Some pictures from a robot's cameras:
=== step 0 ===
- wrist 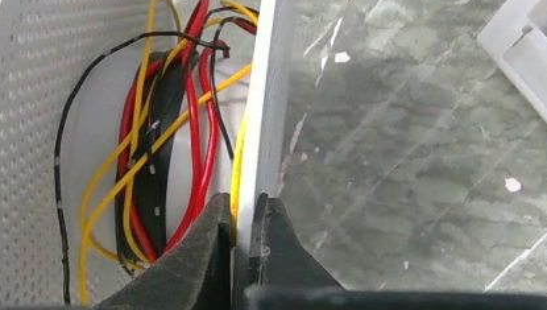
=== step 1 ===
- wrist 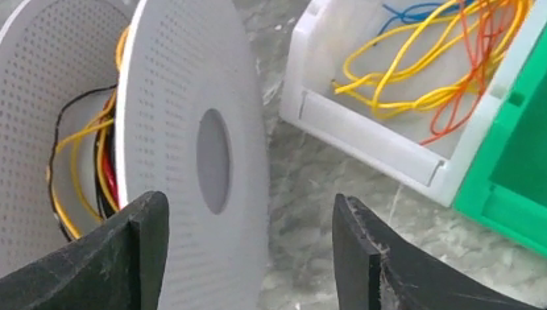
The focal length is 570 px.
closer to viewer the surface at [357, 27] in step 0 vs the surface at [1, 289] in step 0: the surface at [1, 289] in step 0
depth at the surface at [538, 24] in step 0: 264 mm
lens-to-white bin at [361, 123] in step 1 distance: 340 mm
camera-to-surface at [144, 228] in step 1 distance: 123 mm
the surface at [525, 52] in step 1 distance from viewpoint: 293 mm
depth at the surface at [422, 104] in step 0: 304 mm
